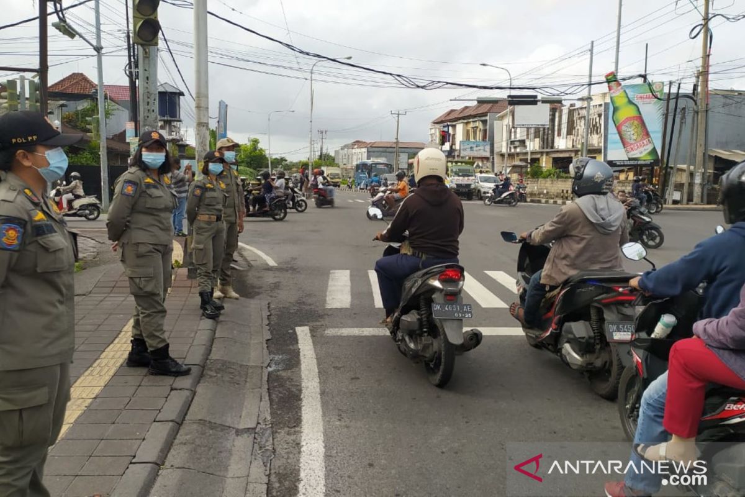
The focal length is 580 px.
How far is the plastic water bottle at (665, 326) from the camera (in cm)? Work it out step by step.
Opposite edges: (671, 314), (658, 338)
Real size ≈ 13.6 cm
Size in the image = √((671 − 658)² + (338 − 314)²) = 27 px
Depth = focal length × real size / size in the image = 580 × 13.6 / 27 = 292.1 cm
